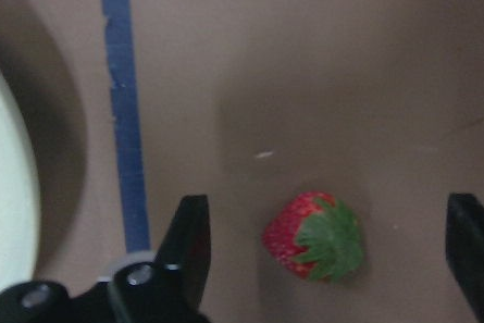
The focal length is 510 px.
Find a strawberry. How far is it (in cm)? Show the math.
Location: (312, 237)
Edges: (285, 206), (350, 271)
Size in pixels = sqrt((350 - 285)^2 + (271 - 206)^2) = 92 px
True size ≈ 3.5 cm
Distance from the camera = focal length * true size / size in pixels = 510 * 3.5 / 92 = 19.4 cm
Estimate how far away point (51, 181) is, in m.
0.192
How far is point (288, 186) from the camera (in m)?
0.194
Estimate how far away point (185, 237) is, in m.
0.126
